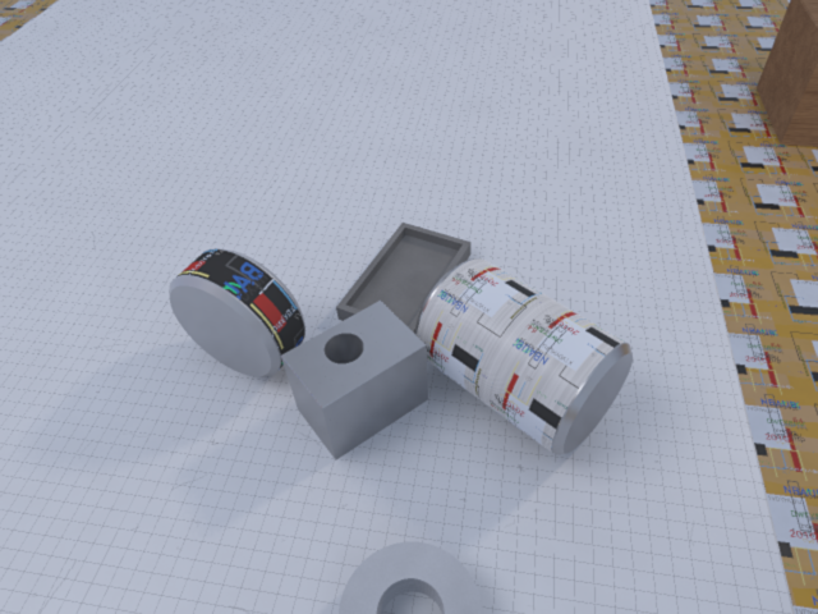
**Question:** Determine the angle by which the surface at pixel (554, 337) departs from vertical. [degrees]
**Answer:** ~82 degrees

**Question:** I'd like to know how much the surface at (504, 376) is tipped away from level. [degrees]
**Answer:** ~60 degrees

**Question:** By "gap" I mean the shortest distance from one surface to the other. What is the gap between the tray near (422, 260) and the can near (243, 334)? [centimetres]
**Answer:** ~3.8 cm

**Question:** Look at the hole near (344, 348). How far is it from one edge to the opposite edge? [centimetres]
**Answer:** ~2.3 cm

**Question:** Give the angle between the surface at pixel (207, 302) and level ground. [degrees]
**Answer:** ~90 degrees

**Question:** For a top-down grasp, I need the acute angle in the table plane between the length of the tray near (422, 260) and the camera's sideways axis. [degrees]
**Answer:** ~63 degrees

